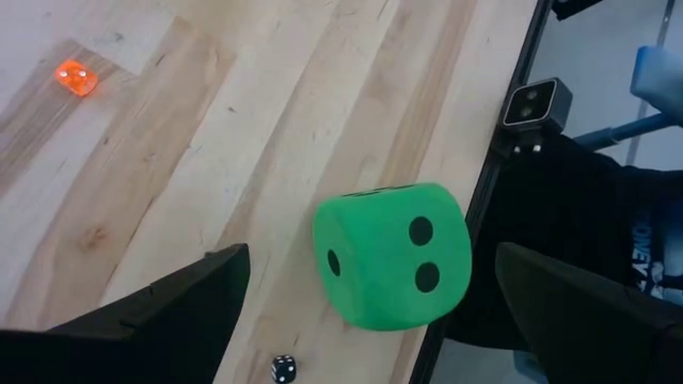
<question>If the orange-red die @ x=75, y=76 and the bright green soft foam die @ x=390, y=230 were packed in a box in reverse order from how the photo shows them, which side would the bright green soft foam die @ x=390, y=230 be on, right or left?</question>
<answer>Left</answer>
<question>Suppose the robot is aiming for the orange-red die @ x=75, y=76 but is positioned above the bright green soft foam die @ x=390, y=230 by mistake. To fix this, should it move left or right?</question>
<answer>Left</answer>
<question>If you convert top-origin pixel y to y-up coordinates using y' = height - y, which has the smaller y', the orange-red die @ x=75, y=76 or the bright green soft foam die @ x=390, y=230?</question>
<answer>The bright green soft foam die</answer>
